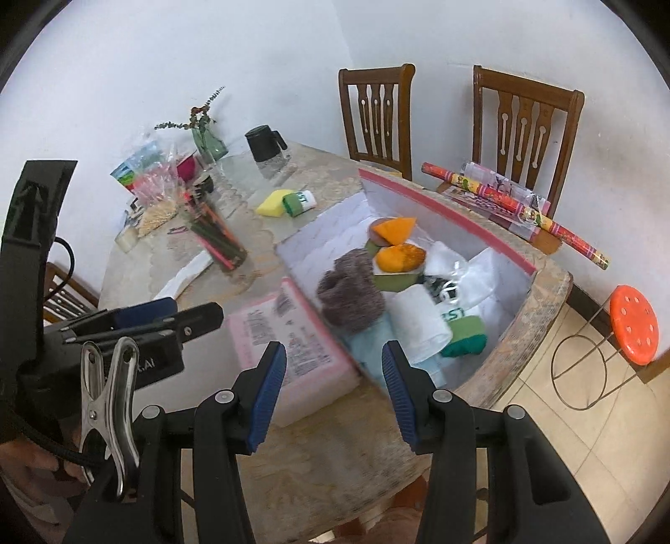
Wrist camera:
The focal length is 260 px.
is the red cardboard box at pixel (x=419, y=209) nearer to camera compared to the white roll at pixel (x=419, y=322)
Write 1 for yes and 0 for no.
0

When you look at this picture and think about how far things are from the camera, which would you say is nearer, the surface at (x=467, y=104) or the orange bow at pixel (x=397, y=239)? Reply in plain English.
Comparing how far the surface at (x=467, y=104) and the orange bow at pixel (x=397, y=239) are from the camera, the nearer is the orange bow at pixel (x=397, y=239).

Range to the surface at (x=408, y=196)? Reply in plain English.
Measured from the camera, the surface at (x=408, y=196) is 28.9cm away.

